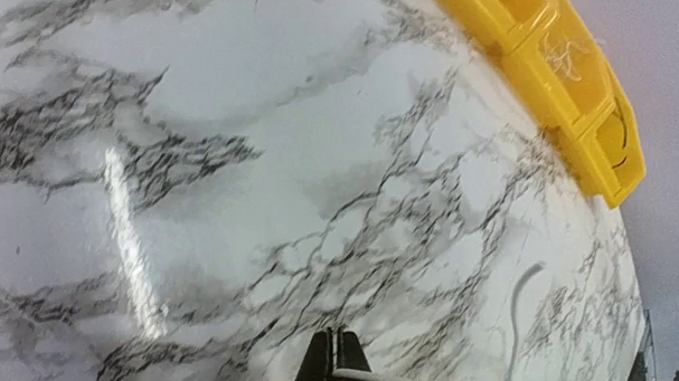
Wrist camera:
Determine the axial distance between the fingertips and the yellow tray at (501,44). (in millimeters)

266mm.

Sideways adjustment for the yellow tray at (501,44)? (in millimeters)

Probably 155mm right.

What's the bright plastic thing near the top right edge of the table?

It's a yellow plastic tray or holder with several compartments.

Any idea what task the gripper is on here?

It's not certain, but the gripper may be about to handle the thin, pale strand lying on the table.

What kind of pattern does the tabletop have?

It has a white marble pattern with dark grey veins.

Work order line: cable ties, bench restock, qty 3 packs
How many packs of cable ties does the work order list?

3 packs

